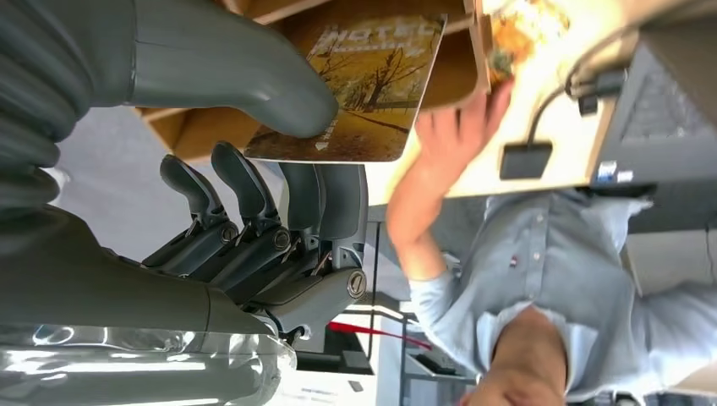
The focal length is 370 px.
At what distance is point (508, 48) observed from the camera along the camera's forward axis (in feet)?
0.92

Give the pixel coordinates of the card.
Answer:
[363,89]
